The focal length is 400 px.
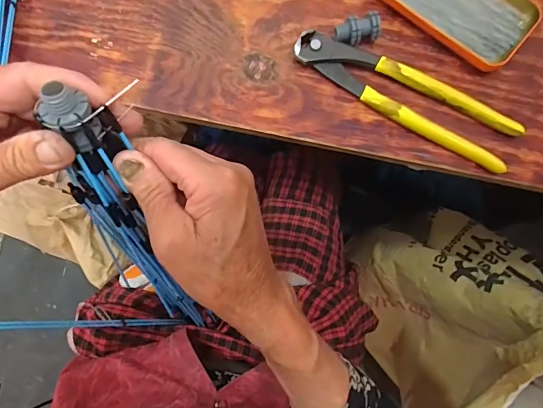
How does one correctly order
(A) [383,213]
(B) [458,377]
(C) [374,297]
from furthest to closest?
(A) [383,213] > (C) [374,297] > (B) [458,377]

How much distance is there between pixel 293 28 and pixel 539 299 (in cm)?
45.7

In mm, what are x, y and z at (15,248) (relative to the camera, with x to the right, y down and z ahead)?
(-709, 122, 1121)

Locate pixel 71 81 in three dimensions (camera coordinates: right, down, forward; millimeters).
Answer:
(-105, -64, 212)

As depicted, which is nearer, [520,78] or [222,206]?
[222,206]

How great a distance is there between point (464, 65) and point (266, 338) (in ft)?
0.985

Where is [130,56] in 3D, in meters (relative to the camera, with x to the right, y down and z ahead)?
(-0.129, -0.135, 0.369)

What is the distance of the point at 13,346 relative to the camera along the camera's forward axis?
1.068m

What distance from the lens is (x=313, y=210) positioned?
555mm

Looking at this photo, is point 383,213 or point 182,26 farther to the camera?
point 383,213

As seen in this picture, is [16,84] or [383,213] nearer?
[16,84]

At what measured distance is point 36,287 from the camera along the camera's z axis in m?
1.098

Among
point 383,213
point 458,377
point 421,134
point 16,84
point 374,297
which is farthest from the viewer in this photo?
point 383,213

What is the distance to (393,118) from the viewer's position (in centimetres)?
34.6

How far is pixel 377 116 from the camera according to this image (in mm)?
358

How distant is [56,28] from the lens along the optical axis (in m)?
0.375

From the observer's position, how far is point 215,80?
36.4 centimetres

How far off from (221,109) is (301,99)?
7.2 cm

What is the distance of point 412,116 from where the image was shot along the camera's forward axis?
1.103ft

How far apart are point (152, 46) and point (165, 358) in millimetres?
312

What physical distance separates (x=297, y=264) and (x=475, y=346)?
40.0 cm

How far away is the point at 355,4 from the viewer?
379 mm

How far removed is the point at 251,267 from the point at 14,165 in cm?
13.7
